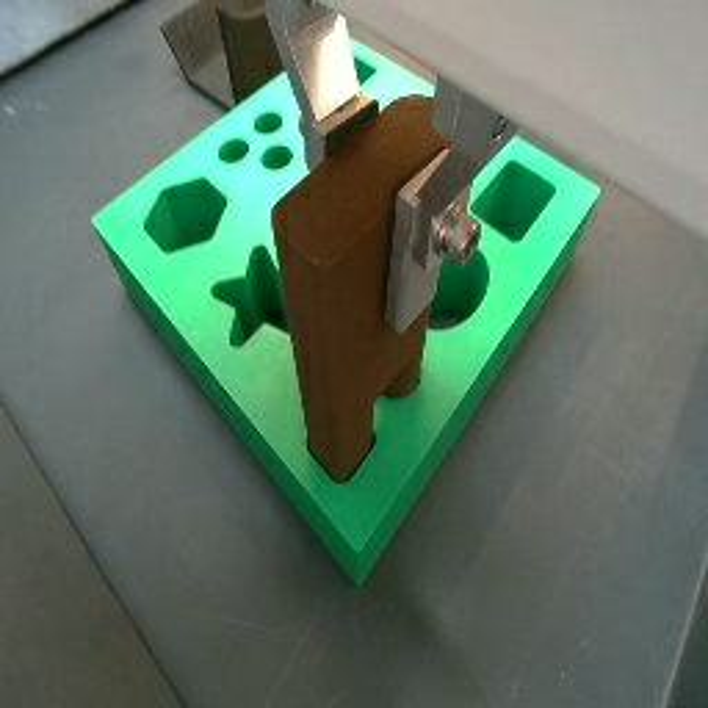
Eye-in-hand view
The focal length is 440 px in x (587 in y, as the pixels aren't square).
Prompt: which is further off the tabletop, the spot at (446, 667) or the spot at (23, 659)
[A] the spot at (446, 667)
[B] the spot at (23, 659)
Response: [B] the spot at (23, 659)

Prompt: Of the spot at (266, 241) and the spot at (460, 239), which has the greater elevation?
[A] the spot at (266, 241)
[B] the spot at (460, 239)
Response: [B] the spot at (460, 239)

